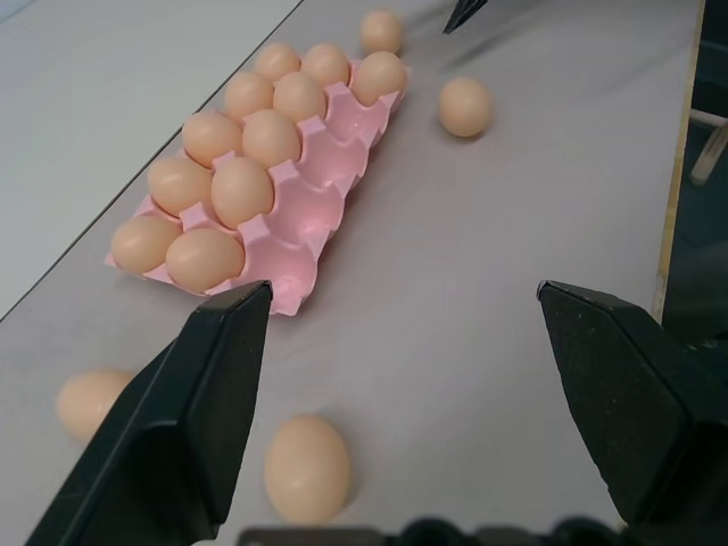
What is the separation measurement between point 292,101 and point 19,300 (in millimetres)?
232

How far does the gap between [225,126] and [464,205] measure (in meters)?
0.17

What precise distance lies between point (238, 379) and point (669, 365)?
6.9 centimetres

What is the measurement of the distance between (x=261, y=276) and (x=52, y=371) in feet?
0.46

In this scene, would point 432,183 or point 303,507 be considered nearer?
point 303,507

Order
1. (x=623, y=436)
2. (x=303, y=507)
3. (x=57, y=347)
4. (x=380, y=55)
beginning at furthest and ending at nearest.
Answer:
(x=380, y=55)
(x=57, y=347)
(x=303, y=507)
(x=623, y=436)

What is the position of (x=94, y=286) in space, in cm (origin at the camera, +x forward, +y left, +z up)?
(30.0, 18.2, -0.7)

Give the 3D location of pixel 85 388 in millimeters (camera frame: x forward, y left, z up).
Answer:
(223, 140, -57)

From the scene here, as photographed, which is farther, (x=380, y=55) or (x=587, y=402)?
(x=380, y=55)

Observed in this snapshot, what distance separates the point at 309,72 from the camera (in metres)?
0.34

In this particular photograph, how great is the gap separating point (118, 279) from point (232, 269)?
9.8cm

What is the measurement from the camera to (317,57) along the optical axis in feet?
1.11

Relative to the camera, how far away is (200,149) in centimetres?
30.7

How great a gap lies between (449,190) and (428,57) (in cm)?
15.6

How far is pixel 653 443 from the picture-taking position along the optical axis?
0.07 meters

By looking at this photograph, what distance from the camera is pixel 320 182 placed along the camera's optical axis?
305 mm

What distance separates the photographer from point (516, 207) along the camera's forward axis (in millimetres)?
283

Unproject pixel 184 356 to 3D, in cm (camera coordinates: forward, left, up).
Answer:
(6.7, 2.7, -1.2)

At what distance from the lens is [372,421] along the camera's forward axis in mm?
222

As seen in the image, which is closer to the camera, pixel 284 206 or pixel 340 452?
pixel 340 452

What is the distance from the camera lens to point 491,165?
30.5 cm

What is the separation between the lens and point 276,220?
0.915ft

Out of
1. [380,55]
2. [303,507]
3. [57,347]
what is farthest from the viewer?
[380,55]
